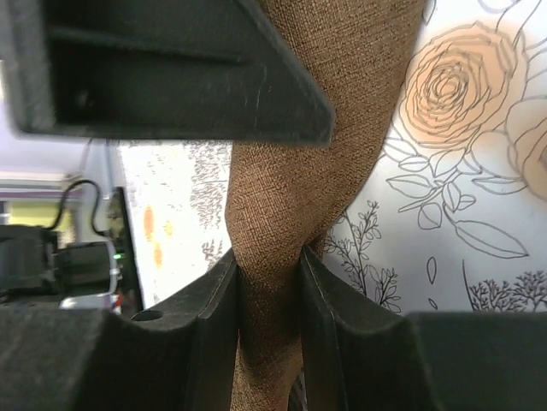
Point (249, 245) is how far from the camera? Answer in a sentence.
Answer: That's 12.1 cm.
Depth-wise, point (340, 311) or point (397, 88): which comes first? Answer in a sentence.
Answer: The nearer one is point (340, 311).
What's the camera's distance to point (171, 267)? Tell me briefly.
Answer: Estimated at 29.4 cm.
